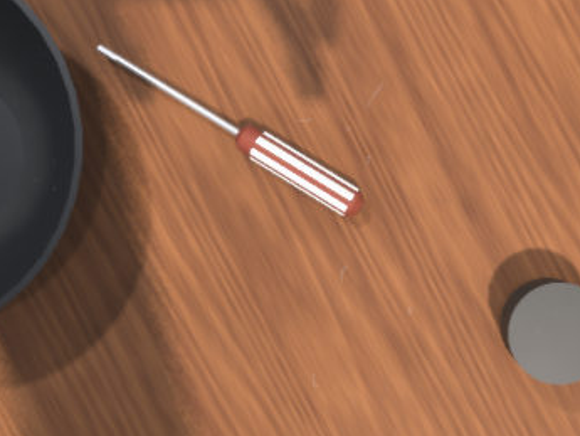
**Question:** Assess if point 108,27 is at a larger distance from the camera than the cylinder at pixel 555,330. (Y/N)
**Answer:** Y

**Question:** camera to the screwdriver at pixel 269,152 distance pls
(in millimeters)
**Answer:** Relative to the camera, the screwdriver at pixel 269,152 sits at a depth of 324 millimeters.

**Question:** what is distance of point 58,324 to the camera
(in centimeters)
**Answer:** From the viewpoint of this photo, point 58,324 is 35.3 centimeters away.

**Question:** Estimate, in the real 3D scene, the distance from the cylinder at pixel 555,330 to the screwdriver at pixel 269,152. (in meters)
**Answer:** The real-world distance between the cylinder at pixel 555,330 and the screwdriver at pixel 269,152 is approximately 0.147 meters.

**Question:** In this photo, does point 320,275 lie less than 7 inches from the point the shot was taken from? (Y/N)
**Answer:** N

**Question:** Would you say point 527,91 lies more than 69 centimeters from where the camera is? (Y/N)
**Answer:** N

